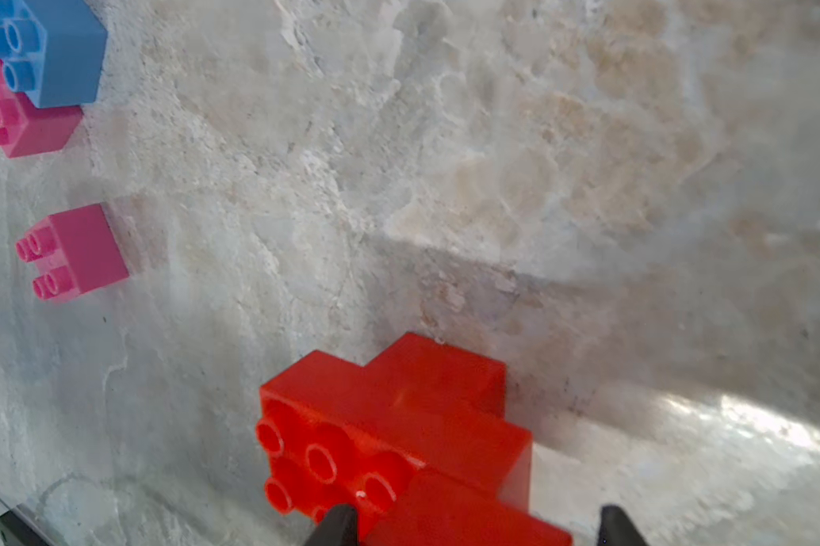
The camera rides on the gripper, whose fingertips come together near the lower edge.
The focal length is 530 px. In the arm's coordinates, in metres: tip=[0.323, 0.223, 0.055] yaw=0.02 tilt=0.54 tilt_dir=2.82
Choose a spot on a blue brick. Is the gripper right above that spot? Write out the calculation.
Blue brick: pixel (24, 6)
Spot straight below the gripper: (490, 535)
Gap right in the image ~ -0.186 m
Gap up in the image ~ 0.091 m
Image right, in the arm's axes = (cos(yaw), sin(yaw)) = (cos(0.02), sin(0.02)) = (1.000, 0.020)
Image up, in the arm's axes = (-sin(yaw), cos(yaw)) = (-0.020, 1.000)
Move = gap right * image right + gap up * image up = -0.186 * (1.000, 0.020) + 0.091 * (-0.020, 1.000) = (-0.188, 0.087) m
New position = tip + move = (0.323, 0.223) + (-0.188, 0.087) = (0.135, 0.310) m
Distance to move = sqrt((-0.188)**2 + 0.087**2) = 0.207 m
Lined up (within 0.02 m)? 0.207 >= 0.02, so no
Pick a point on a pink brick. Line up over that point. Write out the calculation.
Pink brick: pixel (24, 128)
Spot straight below the gripper: (490, 535)
Gap right in the image ~ -0.212 m
Gap up in the image ~ 0.052 m
Image right, in the arm's axes = (cos(yaw), sin(yaw)) = (cos(0.02), sin(0.02)) = (1.000, 0.020)
Image up, in the arm's axes = (-sin(yaw), cos(yaw)) = (-0.020, 1.000)
Move = gap right * image right + gap up * image up = -0.212 * (1.000, 0.020) + 0.052 * (-0.020, 1.000) = (-0.213, 0.048) m
New position = tip + move = (0.323, 0.223) + (-0.213, 0.048) = (0.110, 0.271) m
Distance to move = sqrt((-0.213)**2 + 0.048**2) = 0.218 m
Lined up before moving (within 0.02 m)? 0.218 >= 0.02, so no
